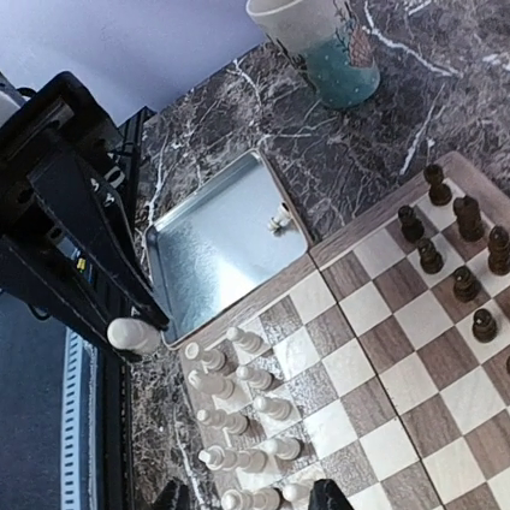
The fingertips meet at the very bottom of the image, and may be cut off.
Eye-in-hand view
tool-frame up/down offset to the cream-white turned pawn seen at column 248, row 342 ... down by 8 cm
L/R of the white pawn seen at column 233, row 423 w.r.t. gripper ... left
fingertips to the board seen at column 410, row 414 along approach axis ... 11 cm
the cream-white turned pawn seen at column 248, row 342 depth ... 30 cm
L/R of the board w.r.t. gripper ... right
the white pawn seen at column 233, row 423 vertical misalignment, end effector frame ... down by 12 cm
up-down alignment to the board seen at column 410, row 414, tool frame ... down by 8 cm
